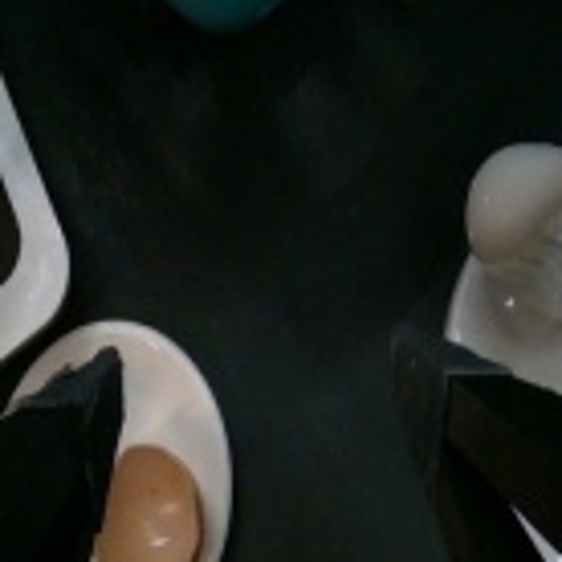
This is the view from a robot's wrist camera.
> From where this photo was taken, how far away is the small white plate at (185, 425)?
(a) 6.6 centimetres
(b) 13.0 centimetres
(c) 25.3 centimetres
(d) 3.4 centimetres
c
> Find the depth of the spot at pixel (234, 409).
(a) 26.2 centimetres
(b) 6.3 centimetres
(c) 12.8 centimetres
a
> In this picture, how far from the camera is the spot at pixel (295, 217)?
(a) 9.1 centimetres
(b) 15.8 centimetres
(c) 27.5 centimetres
c
